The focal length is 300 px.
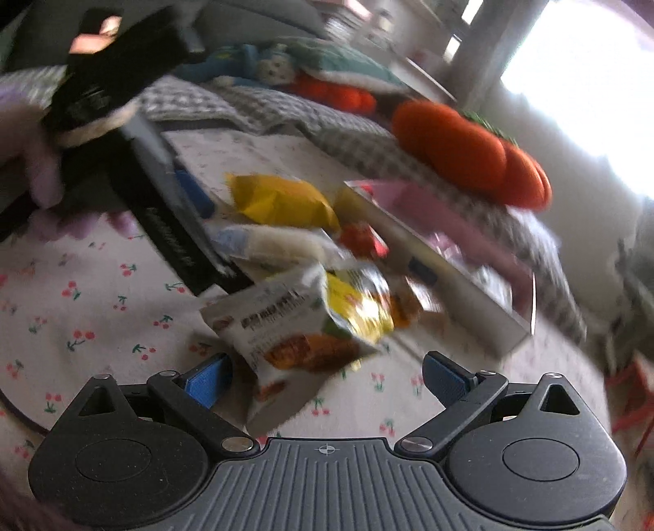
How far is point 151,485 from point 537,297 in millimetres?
536

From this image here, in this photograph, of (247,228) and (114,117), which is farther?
(247,228)

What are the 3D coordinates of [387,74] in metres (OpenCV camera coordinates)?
(0.184, -0.644, 0.775)

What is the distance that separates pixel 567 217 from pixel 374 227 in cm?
220.1

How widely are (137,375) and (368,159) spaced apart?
518 mm

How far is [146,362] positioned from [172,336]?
2.5 cm

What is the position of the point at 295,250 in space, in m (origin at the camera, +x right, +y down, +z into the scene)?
(-0.025, -0.024, 0.235)

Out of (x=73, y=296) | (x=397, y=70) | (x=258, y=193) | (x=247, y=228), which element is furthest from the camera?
(x=397, y=70)

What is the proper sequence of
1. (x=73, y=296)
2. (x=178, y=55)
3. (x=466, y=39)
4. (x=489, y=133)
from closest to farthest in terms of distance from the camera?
(x=178, y=55) → (x=73, y=296) → (x=489, y=133) → (x=466, y=39)

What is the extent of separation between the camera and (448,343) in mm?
254

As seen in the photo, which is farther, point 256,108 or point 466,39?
point 466,39

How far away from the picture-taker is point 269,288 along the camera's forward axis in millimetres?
164

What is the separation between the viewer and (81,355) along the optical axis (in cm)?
12.1

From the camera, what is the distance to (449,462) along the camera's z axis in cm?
4.9

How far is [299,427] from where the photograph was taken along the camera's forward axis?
14.9cm

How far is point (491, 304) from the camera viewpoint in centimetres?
26.2

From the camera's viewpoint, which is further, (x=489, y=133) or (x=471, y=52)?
(x=471, y=52)

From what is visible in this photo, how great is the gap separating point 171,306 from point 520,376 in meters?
0.32

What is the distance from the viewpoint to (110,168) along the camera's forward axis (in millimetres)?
113

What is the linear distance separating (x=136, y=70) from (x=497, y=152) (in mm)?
523

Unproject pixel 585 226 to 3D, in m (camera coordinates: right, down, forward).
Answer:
(1.860, -0.403, 1.587)

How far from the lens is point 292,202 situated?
28.4 centimetres

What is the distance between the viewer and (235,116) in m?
0.46
